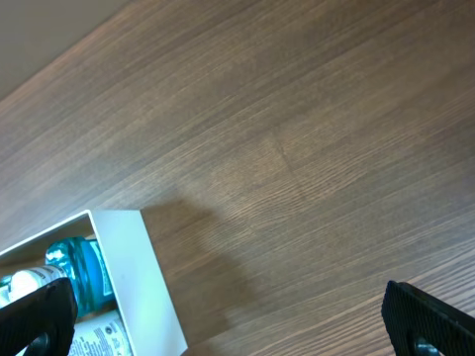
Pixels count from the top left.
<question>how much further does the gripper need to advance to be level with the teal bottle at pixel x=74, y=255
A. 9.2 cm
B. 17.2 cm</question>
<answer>B</answer>
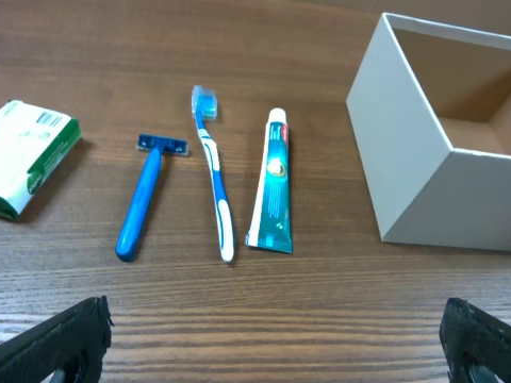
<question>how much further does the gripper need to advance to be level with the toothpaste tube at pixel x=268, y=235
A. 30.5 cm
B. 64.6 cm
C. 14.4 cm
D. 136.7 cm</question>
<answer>C</answer>
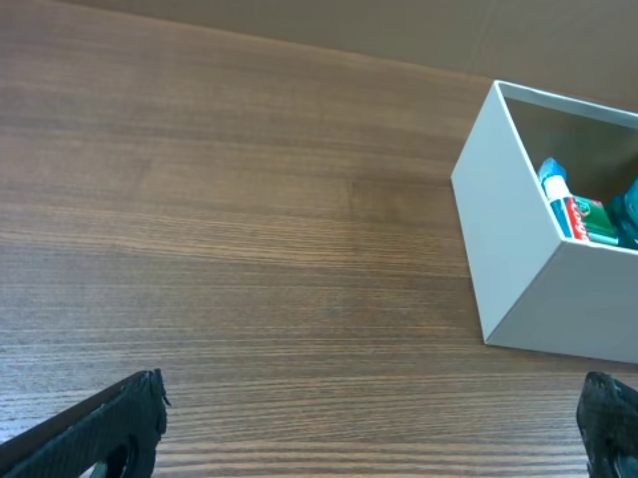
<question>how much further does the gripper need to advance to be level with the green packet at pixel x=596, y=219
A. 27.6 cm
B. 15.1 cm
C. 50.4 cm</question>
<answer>A</answer>
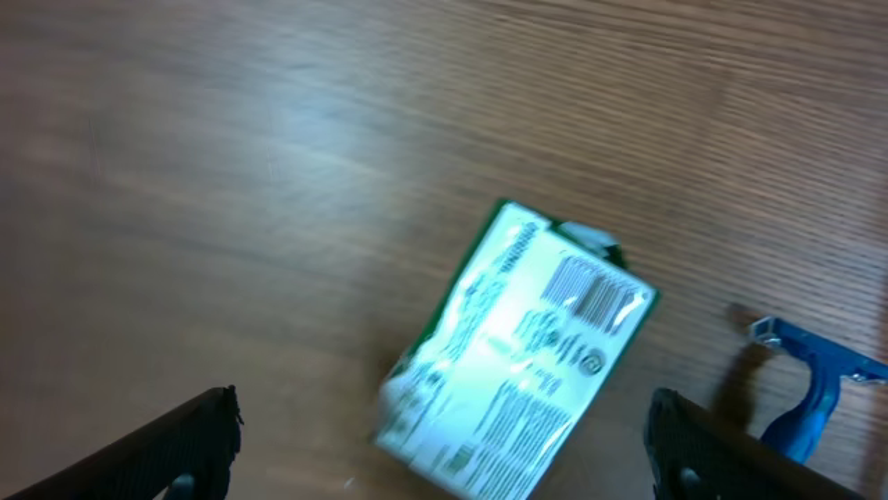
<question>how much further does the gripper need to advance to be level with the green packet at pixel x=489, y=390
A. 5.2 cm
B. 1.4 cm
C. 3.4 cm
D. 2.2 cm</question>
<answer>C</answer>
